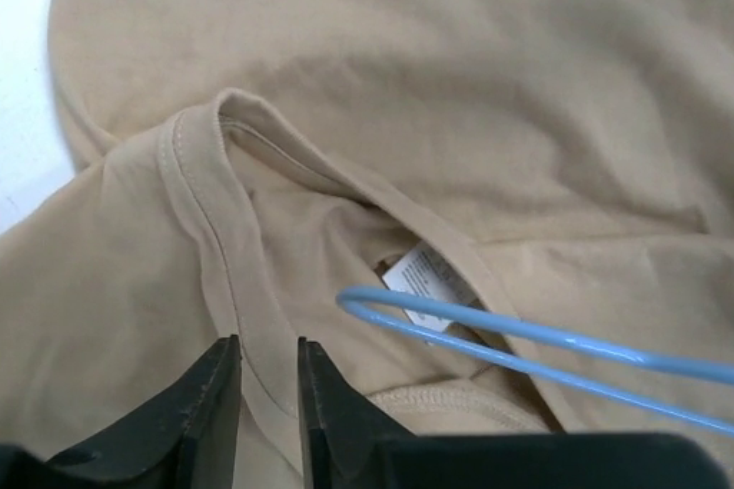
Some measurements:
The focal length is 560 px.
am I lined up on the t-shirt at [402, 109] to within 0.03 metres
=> No
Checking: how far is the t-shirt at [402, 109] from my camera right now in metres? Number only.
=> 0.196
